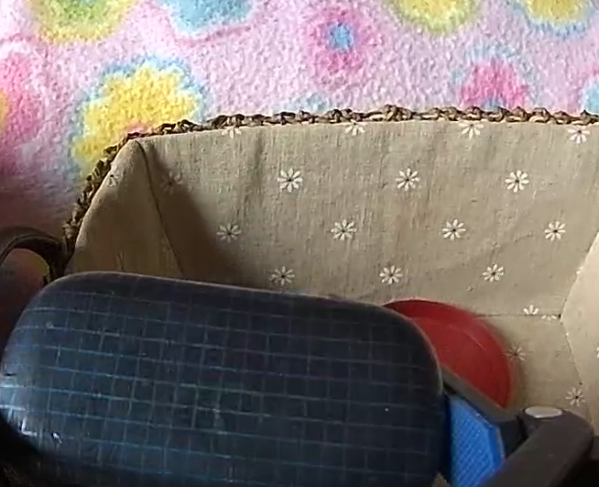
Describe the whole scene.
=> A dark rounded case with a blue grid pattern is in front of a basket lined with beige, flower-printed cloth. A round red object lies in the basket, partly hidden by the case, and part of a blue and black gripper shows at the lower right. Behind the basket is a fuzzy pink fabric with colourful flower-like blotches.
How far is the cloth-lined wicker basket at (400, 204) from me, looking through this camera? In inches, please. Tell me briefly.
=> Somewhere near 10.6 in.
quick q: the dark blue checked case at (217, 397) farther from cam than the spot at (572, 153)? Answer yes or no.
=> No
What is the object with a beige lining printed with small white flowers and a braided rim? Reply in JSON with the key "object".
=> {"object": "cloth-lined basket"}
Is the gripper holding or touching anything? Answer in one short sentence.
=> The gripper seems to be holding a dark rounded case with a grid of blue lines.
Am I right that the spot at (360, 199) is closer to the camera than the spot at (263, 433), or not? Answer yes or no.
=> No
What's the distance to the spot at (270, 75) from the camera position? In inches, please. Tell me briefly.
=> Maybe 10.6 in.
